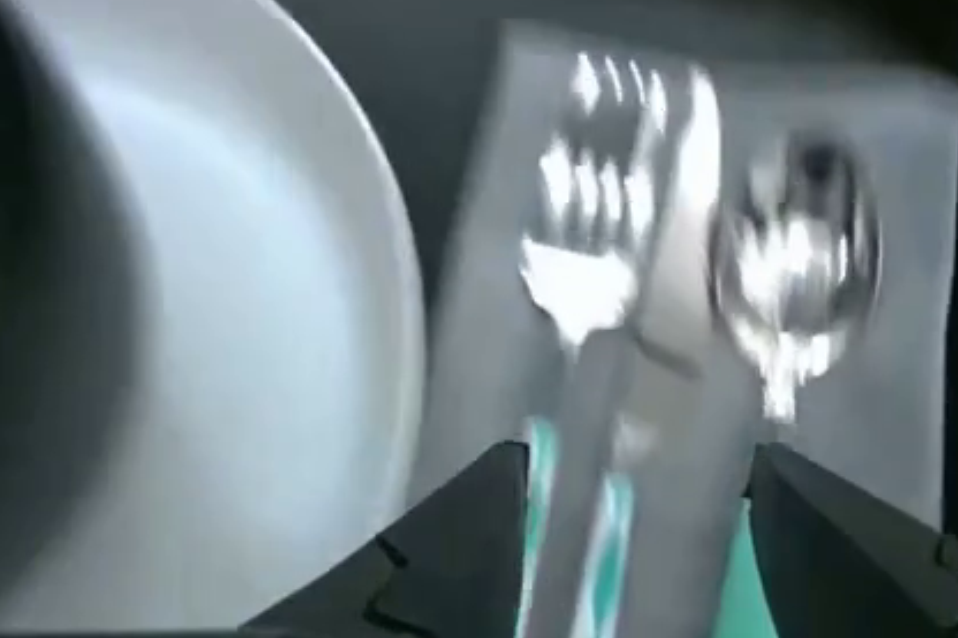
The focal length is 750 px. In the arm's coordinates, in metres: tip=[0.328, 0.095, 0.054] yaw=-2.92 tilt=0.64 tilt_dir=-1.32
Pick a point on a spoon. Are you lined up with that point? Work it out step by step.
Spoon: at (795, 266)
Spot straight below the gripper: (636, 514)
Error right in the image ≈ 0.039 m
Error up in the image ≈ 0.058 m
Image right, in the arm's axes = (cos(yaw), sin(yaw)) = (cos(-2.92), sin(-2.92)) = (-0.976, -0.220)
Image up, in the arm's axes = (-sin(yaw), cos(yaw)) = (0.220, -0.976)
Move = error right * image right + error up * image up = 0.039 * (-0.976, -0.220) + 0.058 * (0.220, -0.976) = (-0.025, -0.065) m
Target = tip + move = (0.328, 0.095) + (-0.025, -0.065) = (0.303, 0.030) m
Distance to move = sqrt((-0.025)^2 + (-0.065)^2) = 0.070 m
Lined up (within 0.02 m)? 0.070 >= 0.02, so no
